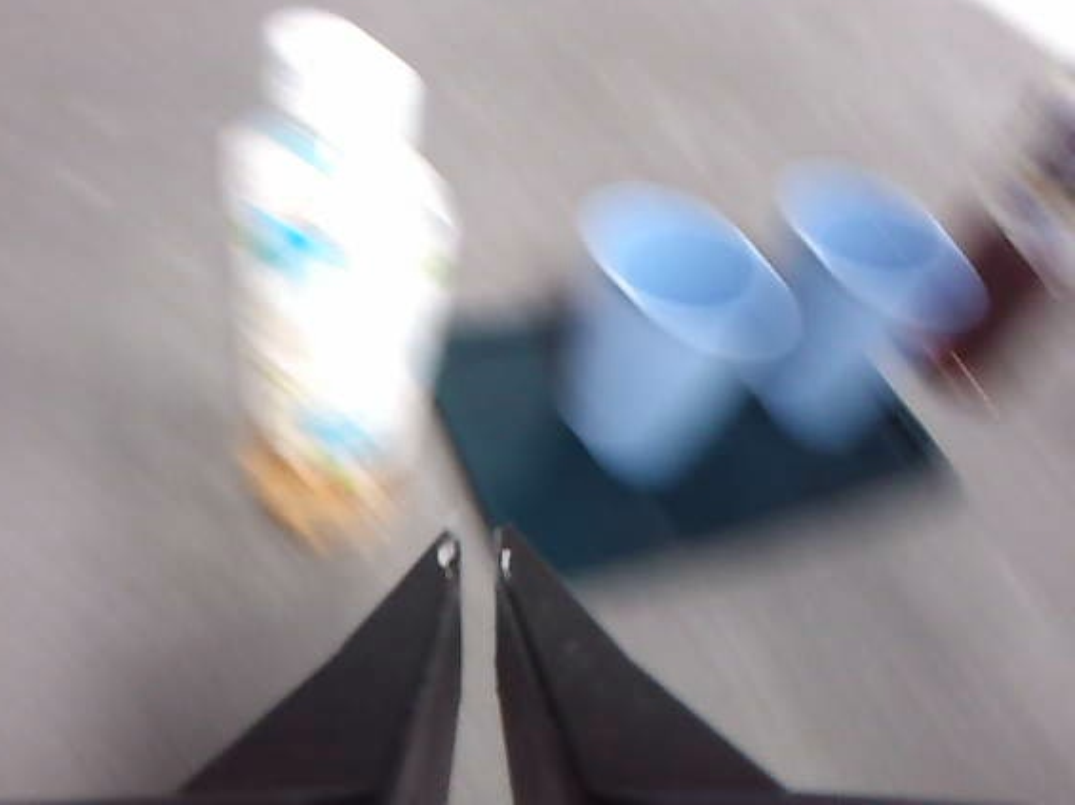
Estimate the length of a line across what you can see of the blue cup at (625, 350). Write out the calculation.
True span ≈ 12.7 cm
Endpoints: (567, 421), (730, 224)
Apparent span = √((730 - 567)² + (421 - 224)²) = 256 px
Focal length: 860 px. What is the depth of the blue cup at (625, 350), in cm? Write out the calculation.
Distance = focal length · true span / apparent span = 860 · 12.7 / 256 = 42.7 cm
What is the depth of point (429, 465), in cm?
42.7
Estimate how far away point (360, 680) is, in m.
0.08
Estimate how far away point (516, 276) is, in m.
0.54
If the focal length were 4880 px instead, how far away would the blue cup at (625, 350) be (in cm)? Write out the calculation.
Distance = focal length · true span / apparent span = 4880 · 12.7 / 256 = 242.1 cm
